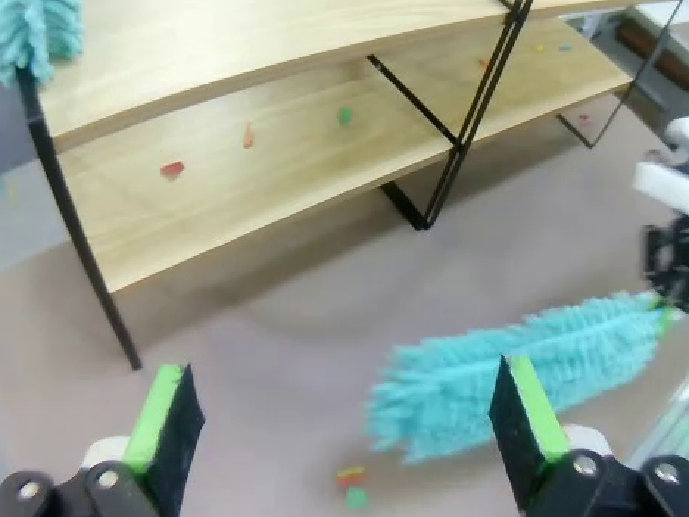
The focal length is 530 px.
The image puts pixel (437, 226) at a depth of 73 cm.
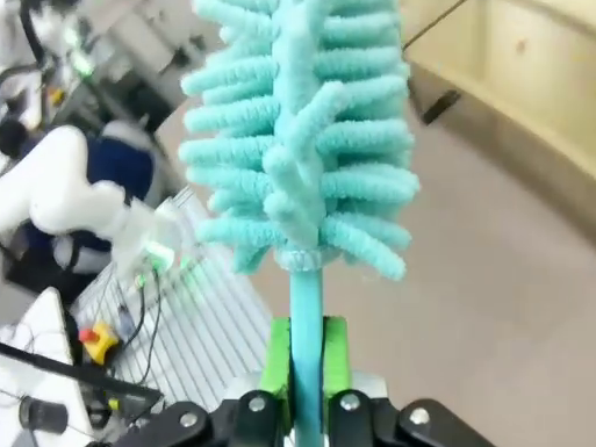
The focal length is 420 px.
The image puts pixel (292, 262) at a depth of 11 cm.
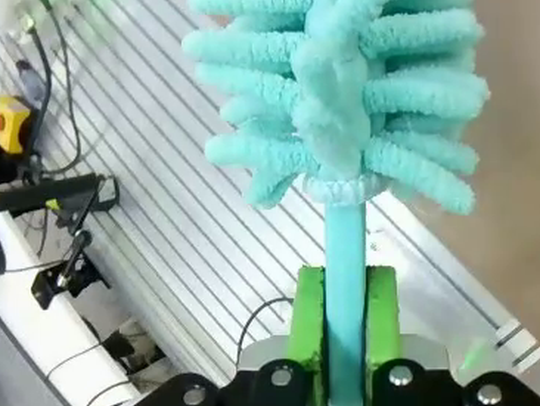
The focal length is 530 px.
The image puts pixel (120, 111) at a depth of 77 cm.
